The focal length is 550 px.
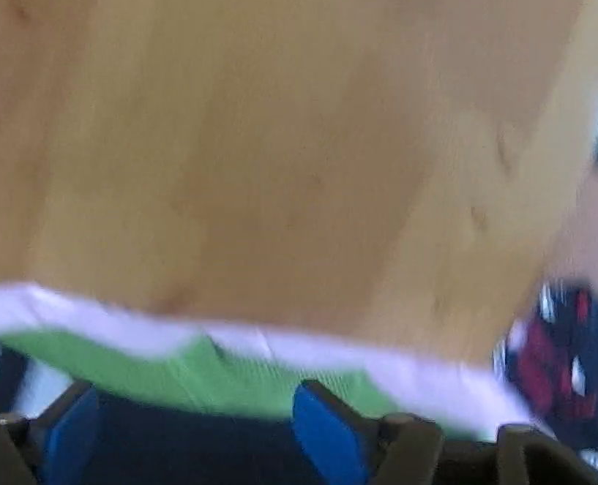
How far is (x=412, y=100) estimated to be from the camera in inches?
15.38

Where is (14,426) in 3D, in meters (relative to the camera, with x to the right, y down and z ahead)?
(-0.053, 0.035, 0.089)

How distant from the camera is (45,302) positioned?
0.33 metres

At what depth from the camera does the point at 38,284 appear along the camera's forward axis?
347mm

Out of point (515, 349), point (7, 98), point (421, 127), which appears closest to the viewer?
point (7, 98)

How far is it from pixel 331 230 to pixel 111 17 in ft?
0.74

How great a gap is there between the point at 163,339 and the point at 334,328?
0.542 feet

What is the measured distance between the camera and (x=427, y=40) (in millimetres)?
370

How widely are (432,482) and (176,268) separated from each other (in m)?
0.33

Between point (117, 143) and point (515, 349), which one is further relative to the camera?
point (515, 349)

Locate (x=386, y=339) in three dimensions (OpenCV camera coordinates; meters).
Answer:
(0.083, 0.089, 0.499)

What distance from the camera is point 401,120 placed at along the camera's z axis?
1.298 feet

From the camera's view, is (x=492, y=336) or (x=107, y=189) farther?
(x=492, y=336)

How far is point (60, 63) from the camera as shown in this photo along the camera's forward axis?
0.968 feet

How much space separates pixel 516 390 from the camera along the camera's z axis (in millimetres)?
508

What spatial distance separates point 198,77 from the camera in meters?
0.33

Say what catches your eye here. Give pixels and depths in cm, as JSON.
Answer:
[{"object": "wooden table", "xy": [117, 19], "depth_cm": 29.6}, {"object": "green garment", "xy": [190, 374], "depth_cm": 33.6}, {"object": "dark navy garment", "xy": [190, 465], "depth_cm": 25.6}]

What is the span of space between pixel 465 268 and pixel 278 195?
209mm
